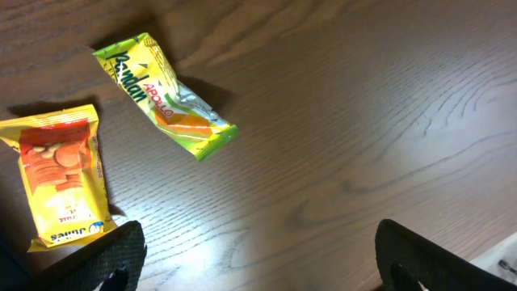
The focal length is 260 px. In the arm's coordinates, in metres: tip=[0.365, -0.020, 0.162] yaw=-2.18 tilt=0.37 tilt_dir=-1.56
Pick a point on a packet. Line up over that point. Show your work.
Packet: at (52, 137)
Where the gripper would land: (206, 147)
Offset right in the picture ≈ -0.117 m
Offset up in the picture ≈ 0.016 m
Picture right, in the arm's axes = (cos(yaw), sin(yaw)) = (cos(-2.18), sin(-2.18)) = (-0.572, -0.820)
Picture up, in the arm's axes = (-sin(yaw), cos(yaw)) = (0.820, -0.572)
Move = offset right · picture right + offset up · picture up = -0.117 · (-0.572, -0.820) + 0.016 · (0.820, -0.572) = (0.080, 0.087) m
New position = tip + move = (0.365, -0.020) + (0.080, 0.087) = (0.445, 0.067) m
Length of the move = √(0.080² + 0.087²) = 0.118 m
Lined up before the move (within 0.02 m)? 0.118 ≥ 0.02, so no
